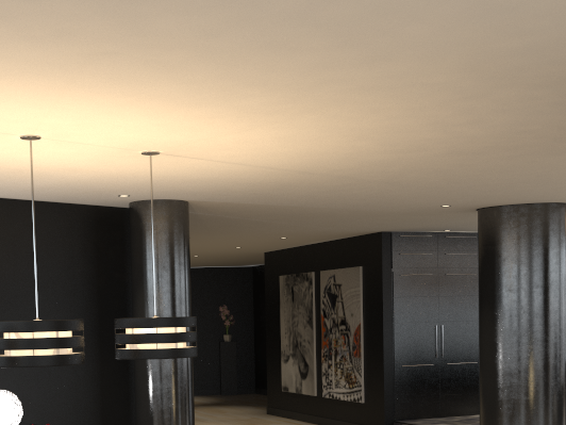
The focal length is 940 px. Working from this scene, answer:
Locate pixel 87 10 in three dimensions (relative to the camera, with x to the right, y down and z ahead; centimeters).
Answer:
(-68, -69, 337)

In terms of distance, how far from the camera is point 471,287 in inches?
516

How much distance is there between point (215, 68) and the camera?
13.8 ft

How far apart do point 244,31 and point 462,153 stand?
3.30 meters

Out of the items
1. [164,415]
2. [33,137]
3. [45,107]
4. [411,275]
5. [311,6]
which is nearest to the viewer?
[311,6]

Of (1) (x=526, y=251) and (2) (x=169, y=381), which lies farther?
(1) (x=526, y=251)

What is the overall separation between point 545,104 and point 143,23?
2.53 meters

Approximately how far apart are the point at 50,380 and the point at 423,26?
5565 millimetres

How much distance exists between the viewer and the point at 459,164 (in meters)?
7.16

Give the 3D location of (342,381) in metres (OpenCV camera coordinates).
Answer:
(0.85, 2.40, 13.34)

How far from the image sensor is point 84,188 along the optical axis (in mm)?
7632

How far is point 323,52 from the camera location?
159 inches

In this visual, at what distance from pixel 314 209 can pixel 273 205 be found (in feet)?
2.09

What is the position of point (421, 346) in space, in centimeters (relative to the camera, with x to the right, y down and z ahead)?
(187, 180, 1268)

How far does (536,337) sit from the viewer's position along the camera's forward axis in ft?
32.0

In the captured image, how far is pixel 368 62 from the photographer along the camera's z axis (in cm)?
422

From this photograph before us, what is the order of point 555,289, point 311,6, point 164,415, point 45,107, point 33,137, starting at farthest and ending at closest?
point 555,289
point 164,415
point 33,137
point 45,107
point 311,6

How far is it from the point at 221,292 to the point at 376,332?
25.8ft

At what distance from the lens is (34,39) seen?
3671mm

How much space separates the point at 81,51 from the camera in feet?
12.6

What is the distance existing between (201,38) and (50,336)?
2211 millimetres

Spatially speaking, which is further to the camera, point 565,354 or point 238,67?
point 565,354

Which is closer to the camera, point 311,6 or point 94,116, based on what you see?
point 311,6
